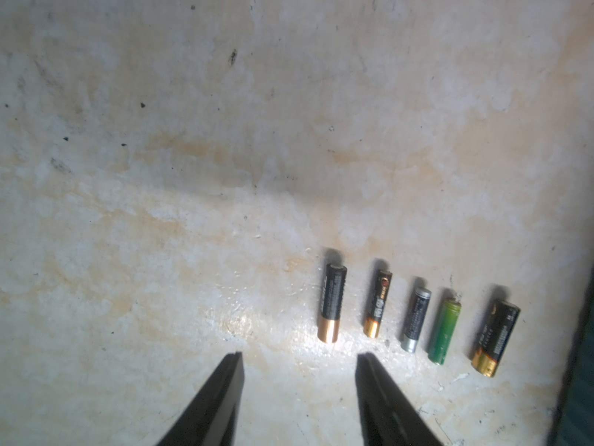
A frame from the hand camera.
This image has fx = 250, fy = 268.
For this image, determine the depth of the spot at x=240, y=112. 0.16 meters
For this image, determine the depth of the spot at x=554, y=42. 0.14 meters
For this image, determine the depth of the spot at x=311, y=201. 0.16 meters
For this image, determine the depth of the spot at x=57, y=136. 0.16 meters
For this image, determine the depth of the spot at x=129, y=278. 0.18 meters
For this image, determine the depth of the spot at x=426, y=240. 0.16 meters
